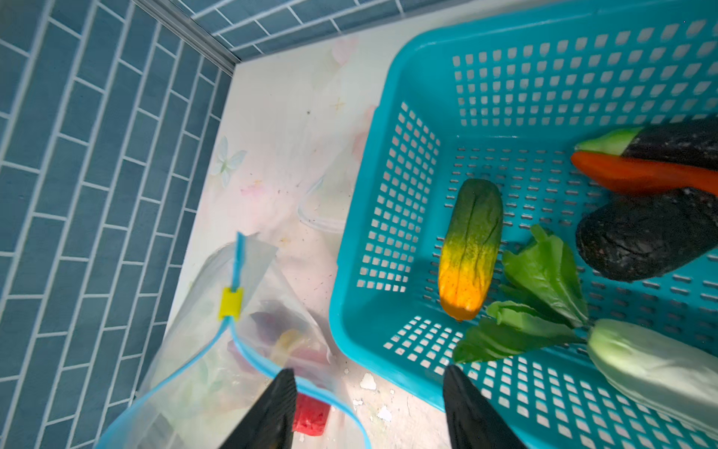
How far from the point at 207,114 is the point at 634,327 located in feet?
2.535

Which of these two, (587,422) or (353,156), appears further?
(353,156)

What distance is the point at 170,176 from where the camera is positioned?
1.810 ft

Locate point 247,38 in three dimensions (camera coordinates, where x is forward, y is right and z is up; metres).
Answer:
(0.537, -0.250, 0.391)

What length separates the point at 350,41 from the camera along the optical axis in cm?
41.3

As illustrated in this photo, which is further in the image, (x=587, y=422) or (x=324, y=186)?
(x=324, y=186)

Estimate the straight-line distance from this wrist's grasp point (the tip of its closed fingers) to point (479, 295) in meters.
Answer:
0.162

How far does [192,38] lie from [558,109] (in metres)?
0.680

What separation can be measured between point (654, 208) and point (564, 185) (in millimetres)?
77

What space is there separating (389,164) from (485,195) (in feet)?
0.307

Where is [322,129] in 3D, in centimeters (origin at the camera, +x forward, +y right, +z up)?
(41.1, -7.0, 16.0)

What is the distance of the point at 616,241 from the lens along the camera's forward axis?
6.87 inches

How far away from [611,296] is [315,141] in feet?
1.312

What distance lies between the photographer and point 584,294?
21.9 centimetres

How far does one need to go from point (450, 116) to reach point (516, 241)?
5.50 inches

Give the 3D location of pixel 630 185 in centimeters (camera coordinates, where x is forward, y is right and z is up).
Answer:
(19.8, 20.7, 3.7)

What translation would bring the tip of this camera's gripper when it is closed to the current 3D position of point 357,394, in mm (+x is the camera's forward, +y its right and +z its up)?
(214, -9, -131)

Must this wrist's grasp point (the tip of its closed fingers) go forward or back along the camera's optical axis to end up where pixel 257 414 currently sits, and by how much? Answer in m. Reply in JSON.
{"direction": "back", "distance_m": 0.024}

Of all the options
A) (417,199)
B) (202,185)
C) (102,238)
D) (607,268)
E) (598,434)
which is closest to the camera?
(598,434)

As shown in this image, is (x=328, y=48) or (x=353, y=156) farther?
(x=328, y=48)

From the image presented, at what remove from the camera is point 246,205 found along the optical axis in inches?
18.77

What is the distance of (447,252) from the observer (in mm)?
238

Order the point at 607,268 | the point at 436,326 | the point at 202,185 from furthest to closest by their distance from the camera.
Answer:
the point at 202,185, the point at 436,326, the point at 607,268

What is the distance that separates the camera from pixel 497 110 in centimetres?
24.9

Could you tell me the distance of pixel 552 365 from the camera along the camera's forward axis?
0.214 m

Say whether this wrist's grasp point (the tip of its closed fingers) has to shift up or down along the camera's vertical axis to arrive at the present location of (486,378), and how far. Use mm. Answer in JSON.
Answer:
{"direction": "down", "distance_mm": 49}

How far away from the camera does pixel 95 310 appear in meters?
0.483
